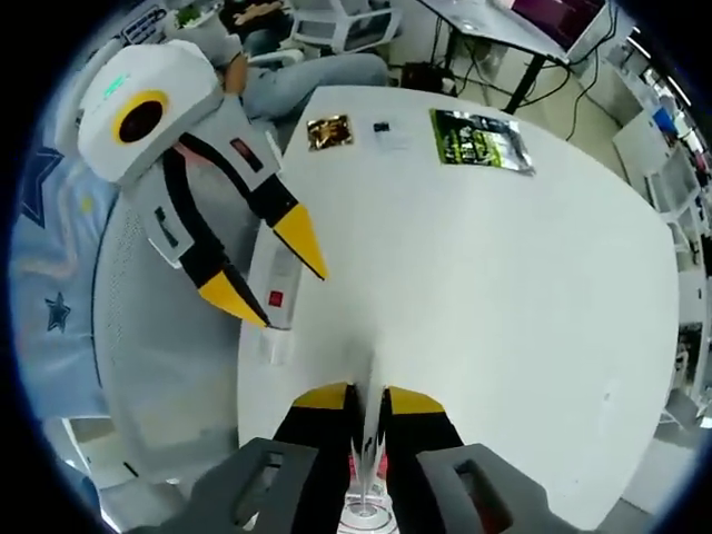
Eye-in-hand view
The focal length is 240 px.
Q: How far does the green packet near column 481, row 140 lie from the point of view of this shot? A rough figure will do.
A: 278mm
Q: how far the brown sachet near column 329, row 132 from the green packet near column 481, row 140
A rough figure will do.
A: 222mm
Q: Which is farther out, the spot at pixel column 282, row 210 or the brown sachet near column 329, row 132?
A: the brown sachet near column 329, row 132
